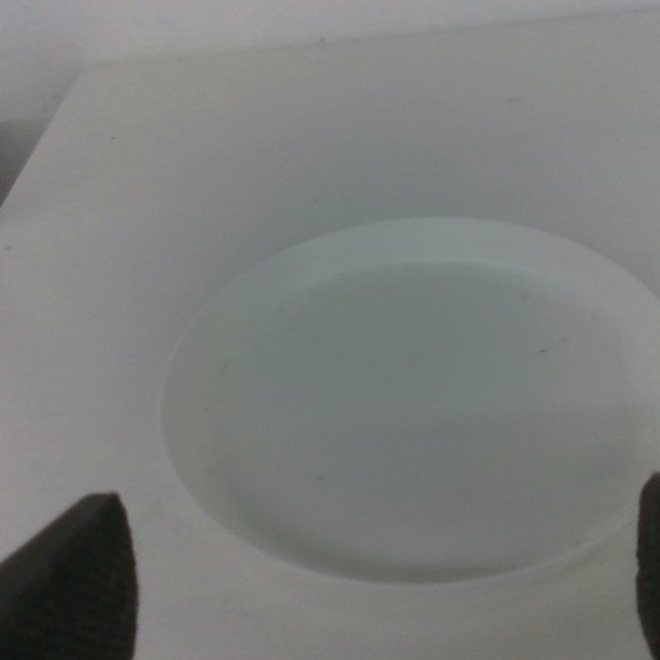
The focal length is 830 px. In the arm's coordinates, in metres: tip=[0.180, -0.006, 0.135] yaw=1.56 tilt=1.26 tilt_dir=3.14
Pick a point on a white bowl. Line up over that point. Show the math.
White bowl: at (422, 393)
Spot straight below the gripper: below the image
Offset right in the image: about 0.012 m
Offset up in the image: about 0.152 m
Image right, in the arm's axes = (cos(yaw), sin(yaw)) = (cos(1.56), sin(1.56)) = (0.011, 1.000)
Image up, in the arm's axes = (-sin(yaw), cos(yaw)) = (-1.000, 0.011)
Move = offset right * image right + offset up * image up = 0.012 * (0.011, 1.000) + 0.152 * (-1.000, 0.011) = (-0.152, 0.014) m
Target = tip + move = (0.180, -0.006) + (-0.152, 0.014) = (0.028, 0.008) m
Length of the move = sqrt((-0.152)^2 + 0.014^2) = 0.153 m
Lined up before moving (within 0.02 m)? 0.153 >= 0.02, so no
